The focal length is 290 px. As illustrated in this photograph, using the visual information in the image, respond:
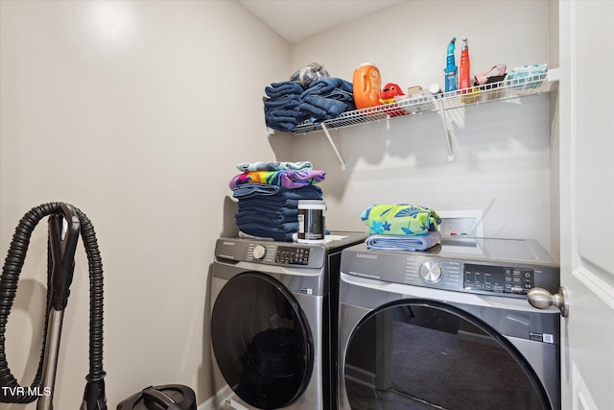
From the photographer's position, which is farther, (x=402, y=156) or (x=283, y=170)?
(x=402, y=156)

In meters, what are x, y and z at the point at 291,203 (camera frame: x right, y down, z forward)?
(-0.08, -0.01, 1.42)

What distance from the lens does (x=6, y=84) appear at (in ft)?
2.99

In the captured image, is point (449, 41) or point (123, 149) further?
point (449, 41)

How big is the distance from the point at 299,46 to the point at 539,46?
1.47 m

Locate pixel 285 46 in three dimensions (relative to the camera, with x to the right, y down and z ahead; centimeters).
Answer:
(-16, -117, 217)

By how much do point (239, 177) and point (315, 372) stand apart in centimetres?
97

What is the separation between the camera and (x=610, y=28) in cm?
38

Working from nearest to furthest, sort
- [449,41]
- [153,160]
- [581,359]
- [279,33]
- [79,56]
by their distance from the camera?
[581,359]
[79,56]
[153,160]
[449,41]
[279,33]

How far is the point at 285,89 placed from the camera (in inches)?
68.8

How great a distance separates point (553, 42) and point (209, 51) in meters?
1.59

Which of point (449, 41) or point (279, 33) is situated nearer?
point (449, 41)

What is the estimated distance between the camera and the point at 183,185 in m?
1.42

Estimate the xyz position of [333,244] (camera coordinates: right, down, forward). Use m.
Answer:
(0.12, 0.17, 1.28)

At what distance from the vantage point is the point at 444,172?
1.62 metres

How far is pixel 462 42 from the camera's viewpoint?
1439mm

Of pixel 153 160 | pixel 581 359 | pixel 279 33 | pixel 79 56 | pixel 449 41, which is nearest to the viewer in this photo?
pixel 581 359

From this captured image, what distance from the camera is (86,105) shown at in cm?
109

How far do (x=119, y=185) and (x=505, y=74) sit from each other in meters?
1.67

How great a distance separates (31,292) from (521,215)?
201cm

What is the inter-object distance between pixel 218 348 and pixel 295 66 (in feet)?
6.36

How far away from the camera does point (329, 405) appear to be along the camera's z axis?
1.18 meters

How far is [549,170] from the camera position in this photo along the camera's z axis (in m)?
1.36
